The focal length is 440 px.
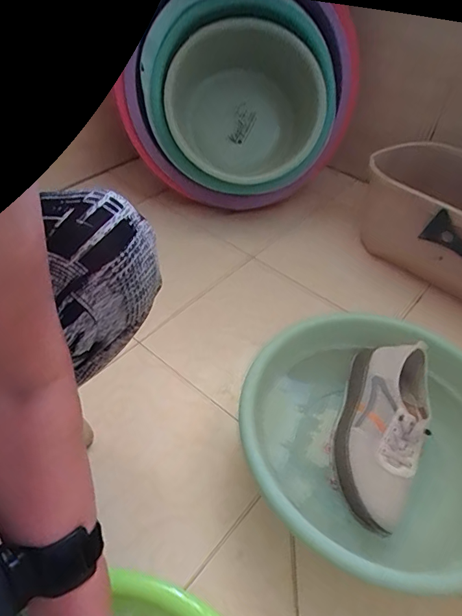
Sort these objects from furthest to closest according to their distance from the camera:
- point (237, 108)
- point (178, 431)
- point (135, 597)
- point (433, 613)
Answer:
point (237, 108) → point (178, 431) → point (433, 613) → point (135, 597)

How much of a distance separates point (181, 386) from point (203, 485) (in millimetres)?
157

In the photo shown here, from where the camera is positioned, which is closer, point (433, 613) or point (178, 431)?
point (433, 613)

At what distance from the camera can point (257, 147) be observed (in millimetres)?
953

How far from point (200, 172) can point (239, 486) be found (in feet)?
1.93

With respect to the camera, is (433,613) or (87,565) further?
(433,613)

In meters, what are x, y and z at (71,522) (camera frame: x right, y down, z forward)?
(-0.113, 0.152, 0.309)

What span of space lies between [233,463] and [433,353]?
1.040 feet

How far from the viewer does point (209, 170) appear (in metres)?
0.87

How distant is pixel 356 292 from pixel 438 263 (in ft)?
0.73

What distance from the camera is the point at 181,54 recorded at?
80.4 centimetres

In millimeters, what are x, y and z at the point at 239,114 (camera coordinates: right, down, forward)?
(18, -420, 948)

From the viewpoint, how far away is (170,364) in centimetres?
68.9

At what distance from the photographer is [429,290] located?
2.896 ft

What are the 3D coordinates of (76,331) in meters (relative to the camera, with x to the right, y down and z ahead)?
(-0.121, 0.019, 0.342)

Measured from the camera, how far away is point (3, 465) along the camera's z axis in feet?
0.97

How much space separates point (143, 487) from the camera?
546 mm

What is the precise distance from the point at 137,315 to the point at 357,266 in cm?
71.1

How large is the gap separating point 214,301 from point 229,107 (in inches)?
17.57

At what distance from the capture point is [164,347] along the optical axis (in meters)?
0.71

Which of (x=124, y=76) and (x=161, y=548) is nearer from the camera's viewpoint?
(x=161, y=548)

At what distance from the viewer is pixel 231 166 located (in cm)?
95.4

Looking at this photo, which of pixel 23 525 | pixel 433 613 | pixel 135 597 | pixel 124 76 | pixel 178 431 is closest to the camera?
pixel 23 525
